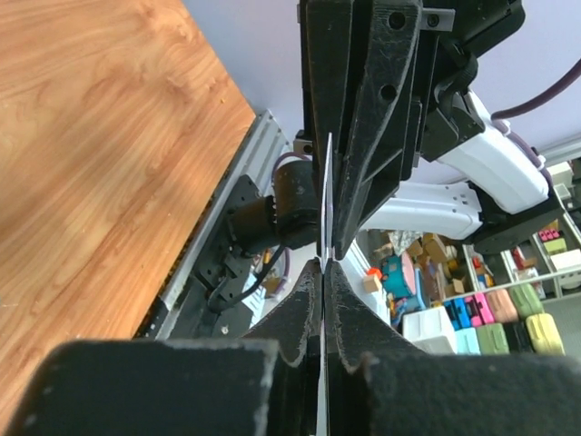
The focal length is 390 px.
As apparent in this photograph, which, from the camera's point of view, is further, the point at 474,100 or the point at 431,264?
the point at 431,264

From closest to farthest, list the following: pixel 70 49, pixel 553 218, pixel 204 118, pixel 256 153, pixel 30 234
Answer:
1. pixel 30 234
2. pixel 70 49
3. pixel 553 218
4. pixel 204 118
5. pixel 256 153

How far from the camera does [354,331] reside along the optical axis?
0.08 metres

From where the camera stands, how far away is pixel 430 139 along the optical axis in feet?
1.03

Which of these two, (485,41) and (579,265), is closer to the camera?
(485,41)

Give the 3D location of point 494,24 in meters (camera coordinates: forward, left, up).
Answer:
(0.248, -0.135, 0.128)

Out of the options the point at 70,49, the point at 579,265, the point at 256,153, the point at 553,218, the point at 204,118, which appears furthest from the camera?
the point at 579,265

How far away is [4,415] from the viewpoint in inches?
9.78

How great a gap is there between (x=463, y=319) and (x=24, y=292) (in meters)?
4.35

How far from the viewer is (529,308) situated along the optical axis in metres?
3.84

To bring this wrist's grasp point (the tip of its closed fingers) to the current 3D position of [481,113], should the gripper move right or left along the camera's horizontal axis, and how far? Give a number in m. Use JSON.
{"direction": "right", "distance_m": 0.163}

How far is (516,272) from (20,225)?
15.483ft

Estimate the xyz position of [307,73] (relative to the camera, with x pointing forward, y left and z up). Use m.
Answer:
(0.207, -0.009, 0.076)

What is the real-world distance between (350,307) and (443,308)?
406.9 cm

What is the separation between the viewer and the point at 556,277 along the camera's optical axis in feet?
12.94

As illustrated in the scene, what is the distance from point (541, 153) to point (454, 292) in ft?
12.76

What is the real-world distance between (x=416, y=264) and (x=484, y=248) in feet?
12.72

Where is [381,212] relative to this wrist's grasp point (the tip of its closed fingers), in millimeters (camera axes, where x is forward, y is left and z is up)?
(306, -95, 26)

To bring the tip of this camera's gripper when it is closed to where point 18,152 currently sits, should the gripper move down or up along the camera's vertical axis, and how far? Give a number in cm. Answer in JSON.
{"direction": "up", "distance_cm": 6.8}

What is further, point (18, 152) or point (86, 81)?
point (86, 81)

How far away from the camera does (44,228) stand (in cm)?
30.7

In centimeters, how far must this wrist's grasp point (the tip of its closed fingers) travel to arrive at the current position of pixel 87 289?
24.3

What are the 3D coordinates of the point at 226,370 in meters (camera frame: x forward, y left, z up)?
(0.033, 0.005, -0.013)

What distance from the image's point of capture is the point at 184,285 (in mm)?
411

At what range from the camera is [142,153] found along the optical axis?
42.0 cm

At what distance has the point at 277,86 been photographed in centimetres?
70.0
